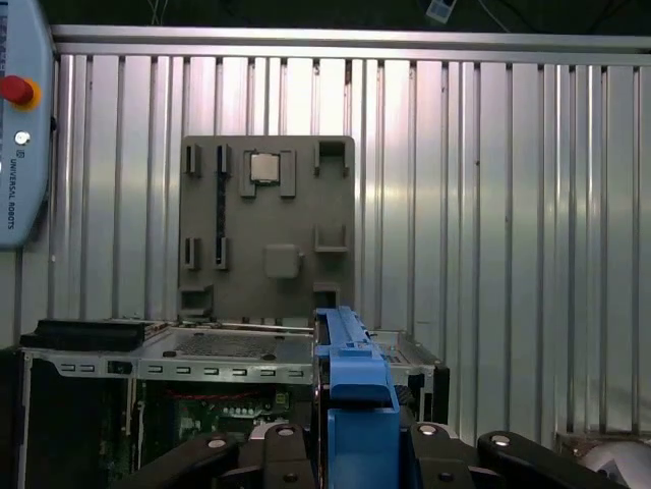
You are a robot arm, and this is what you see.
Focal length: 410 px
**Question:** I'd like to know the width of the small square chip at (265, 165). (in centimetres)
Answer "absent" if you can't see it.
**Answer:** The small square chip at (265, 165): about 3.3 centimeters.

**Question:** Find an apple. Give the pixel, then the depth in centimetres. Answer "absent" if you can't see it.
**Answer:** absent

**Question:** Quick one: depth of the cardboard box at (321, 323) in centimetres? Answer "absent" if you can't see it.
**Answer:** absent

